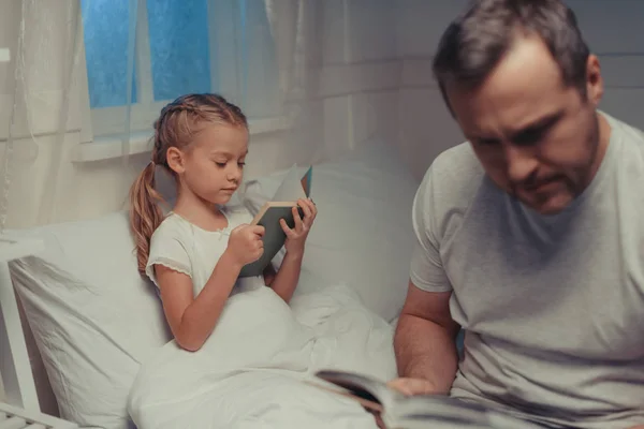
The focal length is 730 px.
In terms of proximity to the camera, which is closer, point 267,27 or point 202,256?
point 202,256

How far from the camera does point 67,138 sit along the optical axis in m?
1.26

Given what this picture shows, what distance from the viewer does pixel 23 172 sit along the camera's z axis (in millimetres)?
1189

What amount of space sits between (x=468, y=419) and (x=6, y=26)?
0.91m

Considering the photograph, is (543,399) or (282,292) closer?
(543,399)

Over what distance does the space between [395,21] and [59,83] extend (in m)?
1.32

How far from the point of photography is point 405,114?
2346mm

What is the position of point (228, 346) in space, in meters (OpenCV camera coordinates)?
(-0.15, 0.21, 1.13)

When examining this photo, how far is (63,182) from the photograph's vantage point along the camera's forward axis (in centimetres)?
126

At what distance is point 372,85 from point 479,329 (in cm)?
127

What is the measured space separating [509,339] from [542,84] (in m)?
0.39

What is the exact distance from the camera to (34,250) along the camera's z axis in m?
1.01

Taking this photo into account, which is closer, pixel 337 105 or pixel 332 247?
pixel 332 247

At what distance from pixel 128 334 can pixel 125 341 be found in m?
0.02

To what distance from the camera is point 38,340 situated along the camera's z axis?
1.16m

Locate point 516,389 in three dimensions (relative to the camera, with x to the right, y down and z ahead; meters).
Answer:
(0.27, 0.24, 1.00)

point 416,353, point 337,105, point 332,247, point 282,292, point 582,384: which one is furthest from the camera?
point 337,105

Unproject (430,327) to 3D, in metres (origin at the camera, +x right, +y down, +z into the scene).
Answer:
(0.17, 0.18, 1.16)

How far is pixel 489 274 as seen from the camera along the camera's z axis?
1.02 metres

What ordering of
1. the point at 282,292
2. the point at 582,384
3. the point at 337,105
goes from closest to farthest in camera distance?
1. the point at 582,384
2. the point at 282,292
3. the point at 337,105

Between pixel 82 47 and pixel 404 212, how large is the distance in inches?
35.1

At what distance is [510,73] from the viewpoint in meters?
0.77

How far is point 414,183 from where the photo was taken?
6.43 feet
